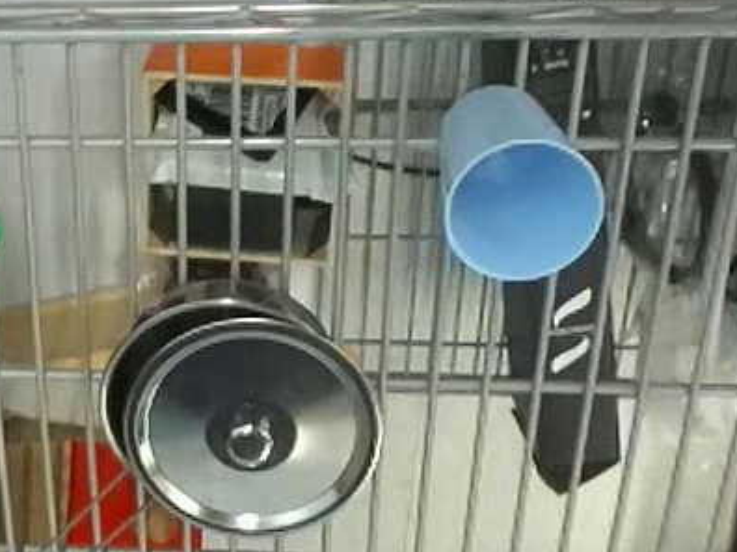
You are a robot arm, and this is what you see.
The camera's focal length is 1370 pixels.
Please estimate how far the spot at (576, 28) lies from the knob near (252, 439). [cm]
about 19.2 cm
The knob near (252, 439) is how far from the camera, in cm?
about 53.2 cm
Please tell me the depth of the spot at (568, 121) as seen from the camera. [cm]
about 50.7 cm
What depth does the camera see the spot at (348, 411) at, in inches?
about 20.9 in
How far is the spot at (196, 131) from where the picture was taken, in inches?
about 35.6 in
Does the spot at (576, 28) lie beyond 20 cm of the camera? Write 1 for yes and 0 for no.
1
